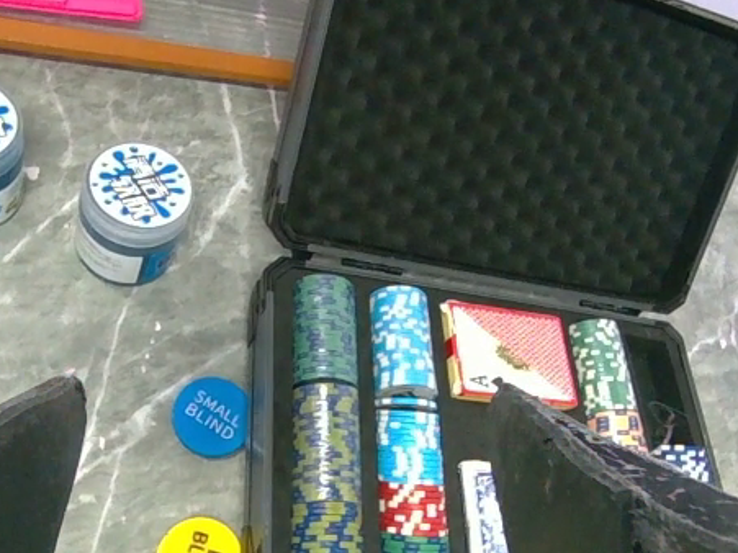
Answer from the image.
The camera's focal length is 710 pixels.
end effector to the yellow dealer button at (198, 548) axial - 2.6 in.
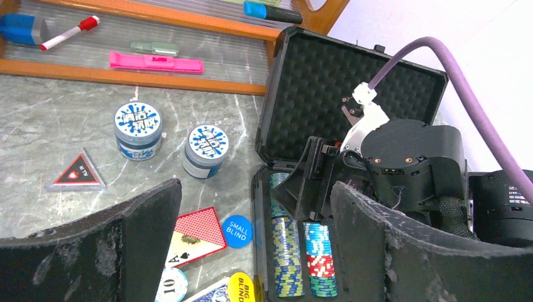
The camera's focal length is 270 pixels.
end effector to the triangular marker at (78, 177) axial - 4.9 in.
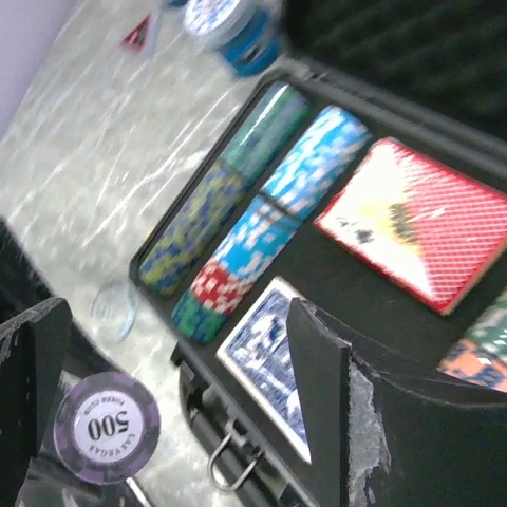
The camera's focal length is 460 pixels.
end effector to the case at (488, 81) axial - 5.9 in.
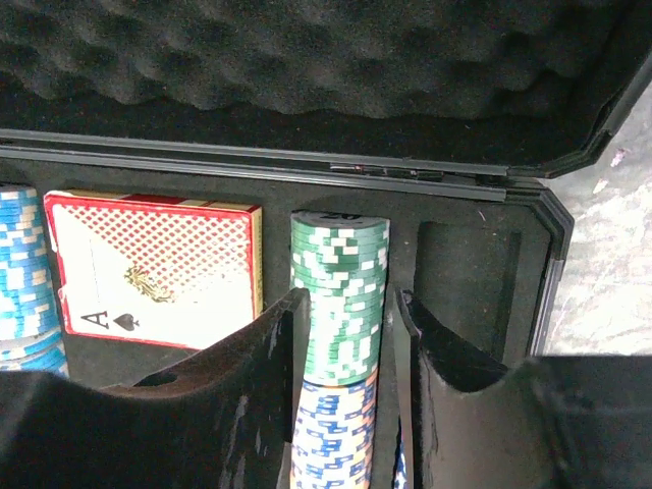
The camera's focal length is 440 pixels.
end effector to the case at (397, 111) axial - 2.4 in.
